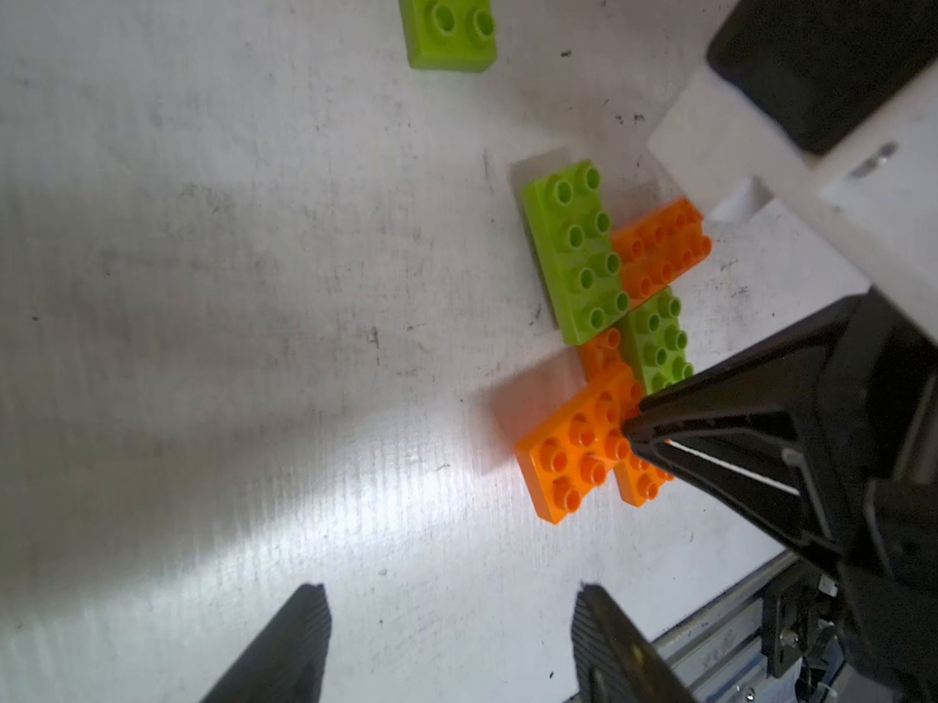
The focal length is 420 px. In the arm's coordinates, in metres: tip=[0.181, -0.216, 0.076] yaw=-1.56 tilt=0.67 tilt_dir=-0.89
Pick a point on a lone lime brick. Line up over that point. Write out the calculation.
Lone lime brick: at (449, 35)
Going straight down, the gripper lands at: (355, 509)
Offset right in the image ≈ 0.028 m
Offset up in the image ≈ 0.150 m
Image right, in the arm's axes = (cos(yaw), sin(yaw)) = (cos(-1.56), sin(-1.56)) = (0.011, -1.000)
Image up, in the arm's axes = (-sin(yaw), cos(yaw)) = (1.000, 0.011)
Move = offset right × image right + offset up × image up = 0.028 × (0.011, -1.000) + 0.150 × (1.000, 0.011) = (0.150, -0.026) m
New position = tip + move = (0.181, -0.216) + (0.150, -0.026) = (0.331, -0.242) m
Length of the move = √(0.150² + (-0.026)²) = 0.152 m
Already lined up (within 0.02 m)? 0.152 ≥ 0.02, so no
